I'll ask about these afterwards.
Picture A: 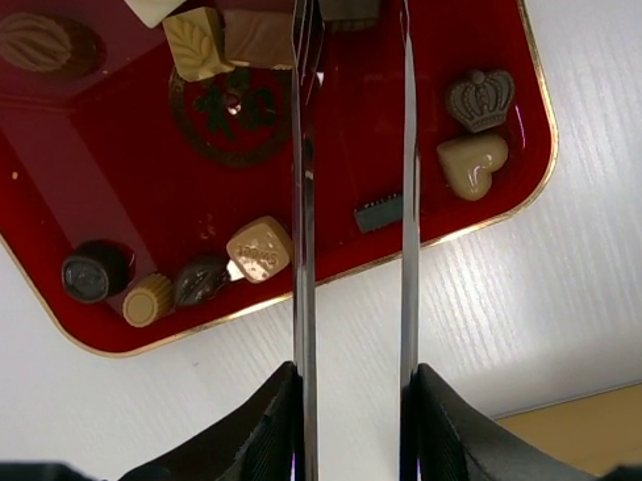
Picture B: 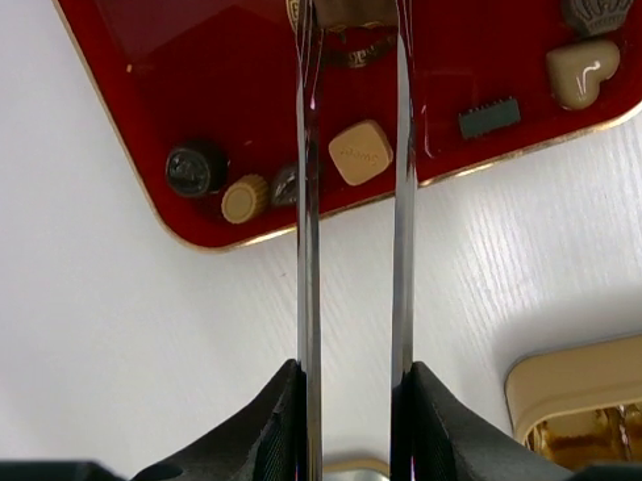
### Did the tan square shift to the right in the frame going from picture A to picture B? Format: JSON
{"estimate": "yes"}

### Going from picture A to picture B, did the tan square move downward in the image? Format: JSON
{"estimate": "no"}

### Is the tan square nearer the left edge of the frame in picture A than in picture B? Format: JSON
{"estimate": "yes"}

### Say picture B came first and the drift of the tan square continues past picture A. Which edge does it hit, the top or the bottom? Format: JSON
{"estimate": "the bottom"}

